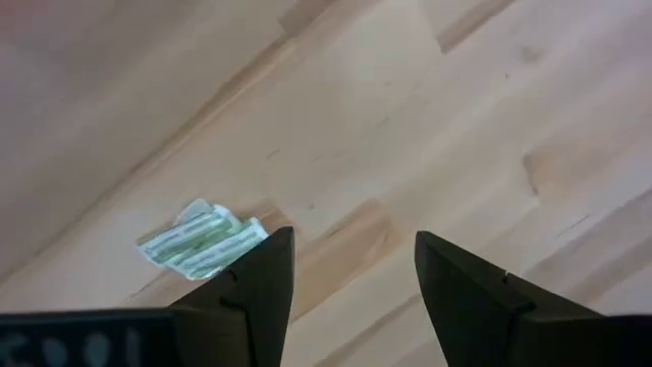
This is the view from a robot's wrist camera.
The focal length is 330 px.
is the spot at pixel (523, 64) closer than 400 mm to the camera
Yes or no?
yes
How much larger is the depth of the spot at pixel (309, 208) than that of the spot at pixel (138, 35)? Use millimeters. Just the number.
47
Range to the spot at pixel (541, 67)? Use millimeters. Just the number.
194
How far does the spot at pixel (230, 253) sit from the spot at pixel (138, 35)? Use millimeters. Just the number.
125
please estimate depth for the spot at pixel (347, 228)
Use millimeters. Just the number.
211
